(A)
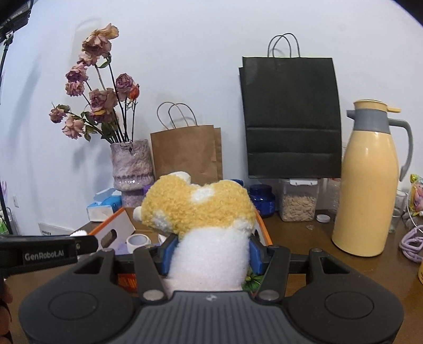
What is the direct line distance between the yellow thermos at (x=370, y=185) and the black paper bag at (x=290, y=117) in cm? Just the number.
25.5
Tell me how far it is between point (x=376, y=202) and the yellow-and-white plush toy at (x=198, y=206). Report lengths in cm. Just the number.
34.8
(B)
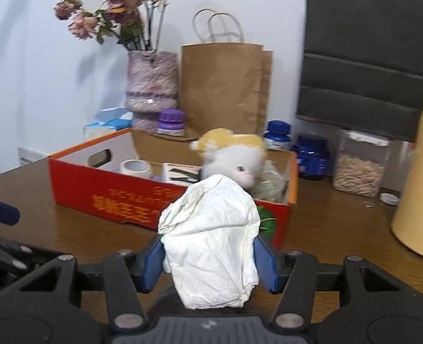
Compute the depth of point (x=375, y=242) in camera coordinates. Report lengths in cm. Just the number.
32.4
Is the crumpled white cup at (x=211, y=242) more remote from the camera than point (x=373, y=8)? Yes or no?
No
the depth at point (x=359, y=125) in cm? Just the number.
43.7
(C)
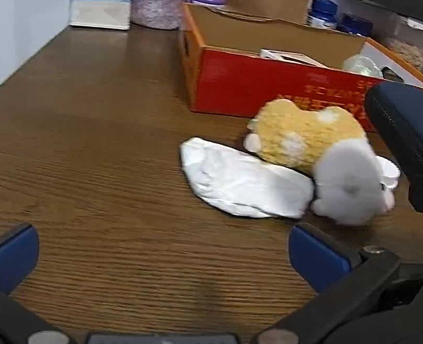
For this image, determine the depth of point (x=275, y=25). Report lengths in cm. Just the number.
58.5
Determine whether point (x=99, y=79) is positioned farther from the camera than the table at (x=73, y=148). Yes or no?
Yes
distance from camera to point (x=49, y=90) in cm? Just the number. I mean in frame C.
39.6
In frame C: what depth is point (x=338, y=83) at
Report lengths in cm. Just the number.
40.8
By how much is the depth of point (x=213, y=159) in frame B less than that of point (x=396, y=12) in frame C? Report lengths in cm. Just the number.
31.6
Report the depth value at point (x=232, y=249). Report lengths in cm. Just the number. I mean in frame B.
13.3
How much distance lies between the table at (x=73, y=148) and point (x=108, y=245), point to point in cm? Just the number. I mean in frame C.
11.6
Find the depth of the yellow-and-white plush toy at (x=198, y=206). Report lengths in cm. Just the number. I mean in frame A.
13.3
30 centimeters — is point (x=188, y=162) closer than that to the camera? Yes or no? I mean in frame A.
No
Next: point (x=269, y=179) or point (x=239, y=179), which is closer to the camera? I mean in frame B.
point (x=239, y=179)
